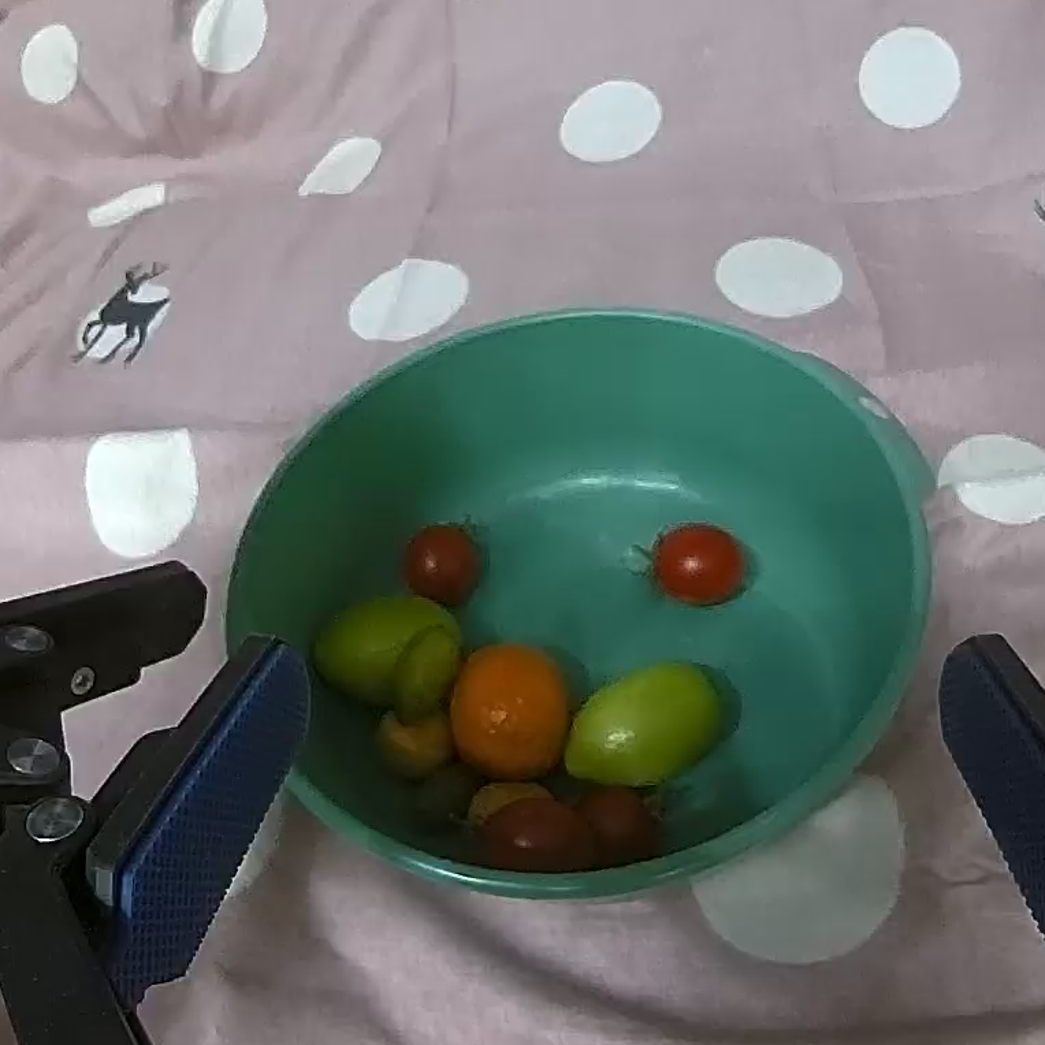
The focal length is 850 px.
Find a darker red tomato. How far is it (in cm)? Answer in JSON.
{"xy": [699, 568], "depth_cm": 29.2}
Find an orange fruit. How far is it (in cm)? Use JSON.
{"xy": [509, 698], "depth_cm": 24.2}
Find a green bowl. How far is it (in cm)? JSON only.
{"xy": [569, 438], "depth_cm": 33.1}
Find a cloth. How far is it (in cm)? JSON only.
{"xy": [934, 80], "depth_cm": 49.3}
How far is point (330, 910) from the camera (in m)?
0.214
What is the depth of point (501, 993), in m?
0.195
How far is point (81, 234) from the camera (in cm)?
55.3
